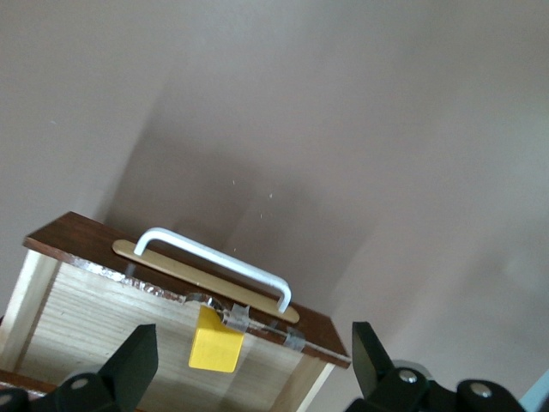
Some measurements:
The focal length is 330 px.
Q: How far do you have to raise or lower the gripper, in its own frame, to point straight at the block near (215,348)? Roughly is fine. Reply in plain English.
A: The gripper's vertical error to the block near (215,348), expressed in its own frame, is 10 centimetres down.
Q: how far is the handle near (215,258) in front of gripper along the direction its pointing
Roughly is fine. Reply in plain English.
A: Along the gripper's pointing direction, the handle near (215,258) lies ahead of the fingertips by 16 centimetres.
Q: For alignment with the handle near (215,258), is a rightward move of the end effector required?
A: no
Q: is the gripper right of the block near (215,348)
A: yes
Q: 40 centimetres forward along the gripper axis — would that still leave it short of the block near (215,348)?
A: no
